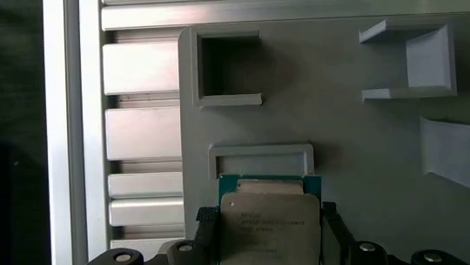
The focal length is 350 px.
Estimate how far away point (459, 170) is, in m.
0.170
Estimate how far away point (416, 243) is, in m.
0.201
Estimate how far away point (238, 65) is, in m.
0.205
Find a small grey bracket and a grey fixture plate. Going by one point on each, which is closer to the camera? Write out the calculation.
Small grey bracket: pixel (428, 40), depth ≈ 18.0 cm
Grey fixture plate: pixel (312, 69), depth ≈ 20.5 cm
Comparison: 18.0 < 20.5
Closer: small grey bracket
